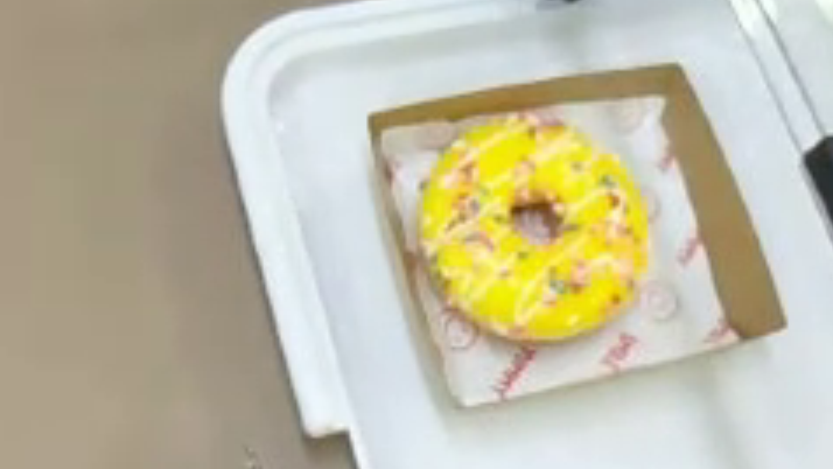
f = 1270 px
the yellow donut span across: 0.09m.
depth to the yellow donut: 0.50m.
